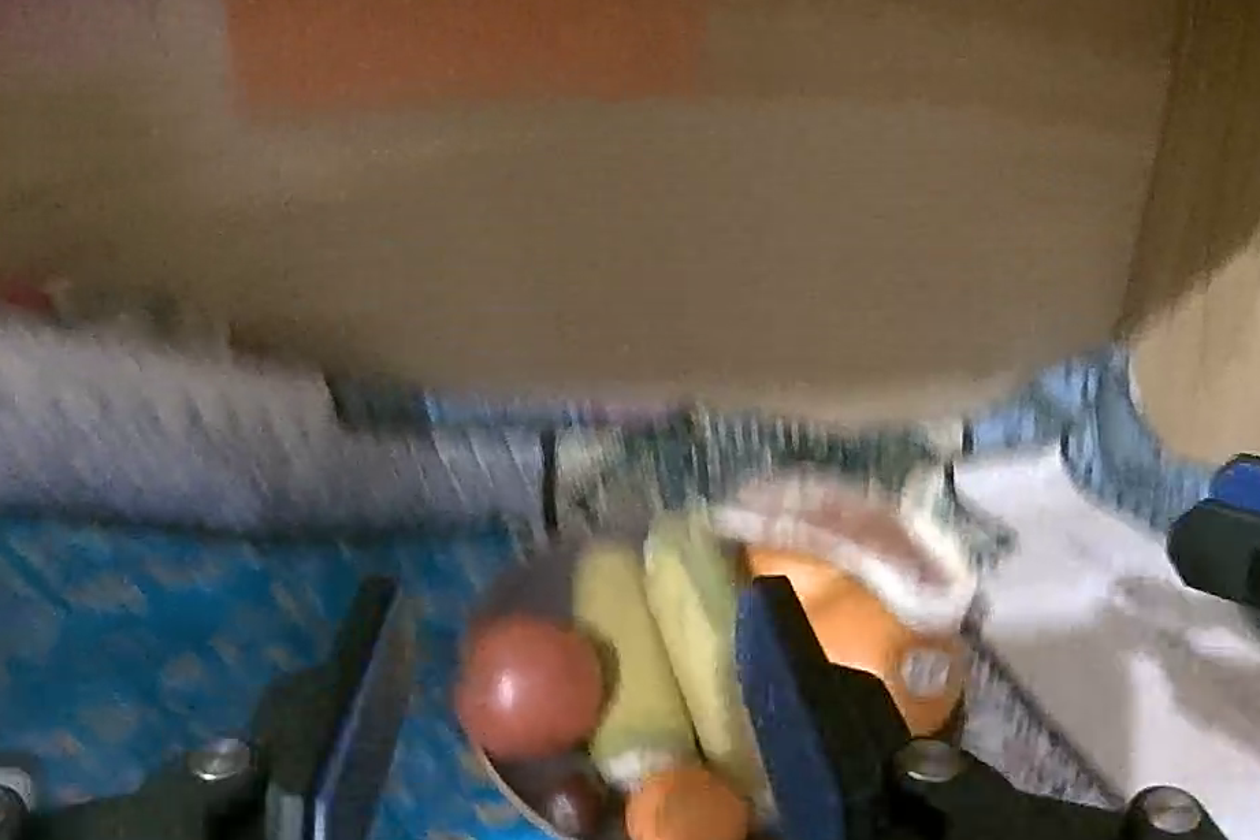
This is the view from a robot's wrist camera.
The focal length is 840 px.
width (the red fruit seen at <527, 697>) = 4.6cm
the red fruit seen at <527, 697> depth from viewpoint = 24.4cm
